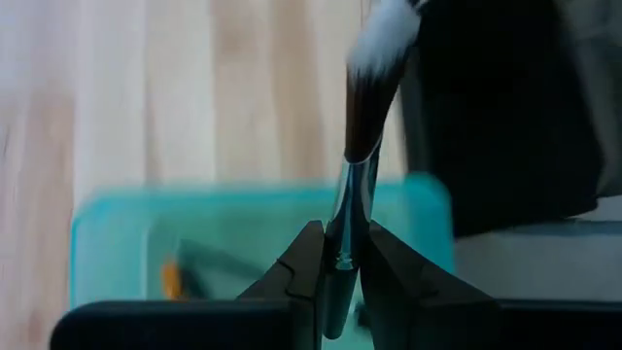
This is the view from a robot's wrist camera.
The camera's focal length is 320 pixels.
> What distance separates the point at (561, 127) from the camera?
around 17.6 inches
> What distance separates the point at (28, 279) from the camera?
around 7.5 inches
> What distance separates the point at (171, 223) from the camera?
around 8.3 inches
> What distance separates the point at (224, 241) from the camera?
around 8.5 inches
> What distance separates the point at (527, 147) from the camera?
around 17.5 inches
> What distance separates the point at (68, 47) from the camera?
around 8.5 inches
